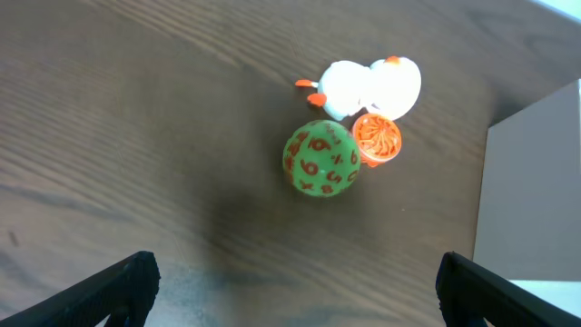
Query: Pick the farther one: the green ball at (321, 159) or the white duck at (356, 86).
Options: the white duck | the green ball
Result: the white duck
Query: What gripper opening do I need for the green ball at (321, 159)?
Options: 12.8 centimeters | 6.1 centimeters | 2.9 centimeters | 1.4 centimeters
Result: 6.1 centimeters
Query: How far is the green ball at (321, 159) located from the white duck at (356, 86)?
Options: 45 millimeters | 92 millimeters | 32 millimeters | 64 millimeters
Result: 92 millimeters
